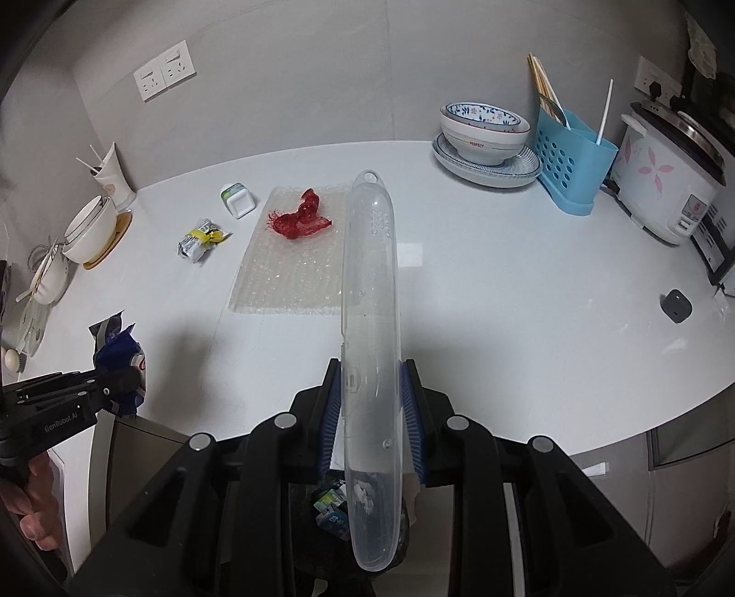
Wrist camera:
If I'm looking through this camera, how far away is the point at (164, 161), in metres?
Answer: about 0.510 metres
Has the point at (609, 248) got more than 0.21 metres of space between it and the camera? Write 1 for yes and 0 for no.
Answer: 1
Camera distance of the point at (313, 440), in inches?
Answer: about 2.8 inches
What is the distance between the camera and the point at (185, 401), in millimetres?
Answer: about 244 millimetres
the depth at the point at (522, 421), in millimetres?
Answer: about 214 millimetres
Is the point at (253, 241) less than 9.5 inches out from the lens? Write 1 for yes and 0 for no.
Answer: 0
